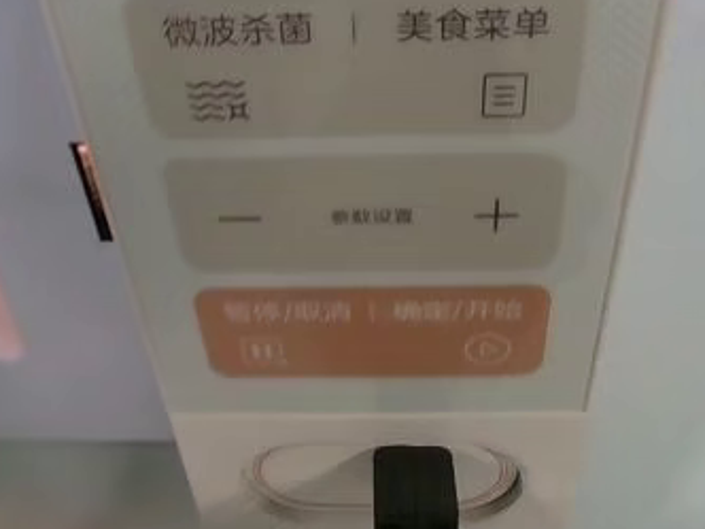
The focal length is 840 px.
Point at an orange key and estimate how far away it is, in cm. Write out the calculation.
Location: (372, 330)
Edge pixels: (202, 333), (549, 331)
Apparent span = sqrt((549 - 202)^2 + (333 - 331)^2) = 347 px
Actual span ≈ 5.9 cm
Depth = focal length * actual span / apparent span = 840 * 5.9 / 347 = 14.3 cm
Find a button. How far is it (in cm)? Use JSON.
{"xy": [311, 476], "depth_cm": 17.2}
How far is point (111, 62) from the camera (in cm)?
11.1
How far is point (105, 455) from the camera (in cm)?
22.6
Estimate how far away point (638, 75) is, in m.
0.111
